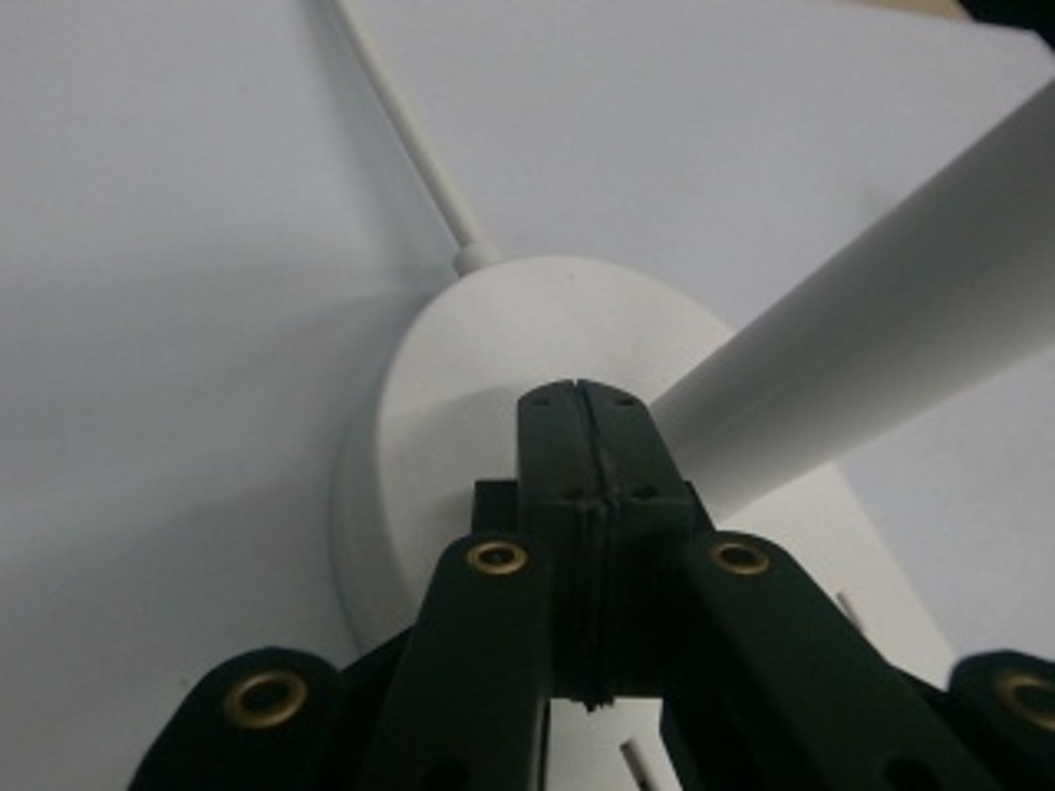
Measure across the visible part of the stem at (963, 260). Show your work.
Actual span ≈ 2.1 cm
Edge pixels: (912, 196), (1035, 351)
Span in pixels = √((1035 − 912)² + (351 − 196)²) = 198 px
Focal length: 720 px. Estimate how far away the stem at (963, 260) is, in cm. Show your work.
Distance = focal length × actual span / span in pixels = 720 × 2.1 / 198 = 7.6 cm
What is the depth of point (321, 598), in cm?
12.4
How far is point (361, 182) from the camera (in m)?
0.175
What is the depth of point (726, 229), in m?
0.234
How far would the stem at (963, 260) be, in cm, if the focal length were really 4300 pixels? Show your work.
Distance = focal length × actual span / span in pixels = 4300 × 2.1 / 198 = 45.6 cm
